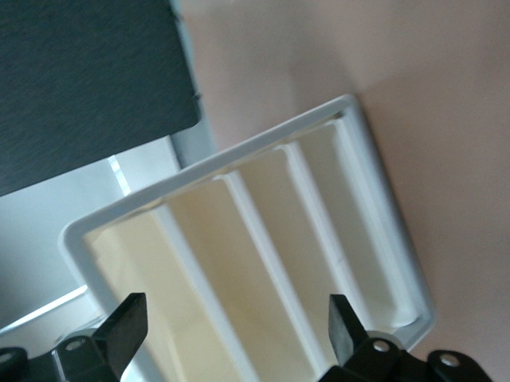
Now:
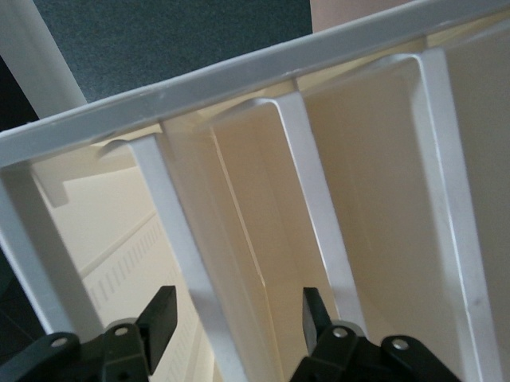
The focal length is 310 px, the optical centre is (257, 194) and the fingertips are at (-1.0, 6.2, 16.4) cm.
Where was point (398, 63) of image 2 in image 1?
[276, 150]
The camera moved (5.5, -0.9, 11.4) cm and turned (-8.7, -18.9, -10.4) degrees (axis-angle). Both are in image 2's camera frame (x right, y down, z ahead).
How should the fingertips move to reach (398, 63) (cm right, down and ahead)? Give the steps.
In image 1: (276, 150)
Lens distortion: small
Without the rotation = (276, 150) rotated by (8.7, 18.9, 10.4) degrees = (401, 109)
Shift in y = 109 - 63 = 46 px
Pixels from centre = 109 - 194 = -85 px
Depth = (focal length * move down - pixels from centre * move ahead) / shift = (310 * (-0.9) - (-85) * 11.4) / 46 = (-279 - (-969)) / 46 = 690 / 46 = 15.0 cm
Right of the camera = (x - centre x) * depth / focal length = (398 - 257) * 15.0 / 310 = 6.8 cm
Down from the camera = (y - centre y) * depth / focal length = (63 - 194) * 15.0 / 310 = -6.3 cm
From the fingertips = (right, down, depth) - fingertips = (6.8, -6.3, 15.0) - (-1.0, 6.2, 16.4) = (7.8, -12.5, -1.4) cm
Between the fingers? no
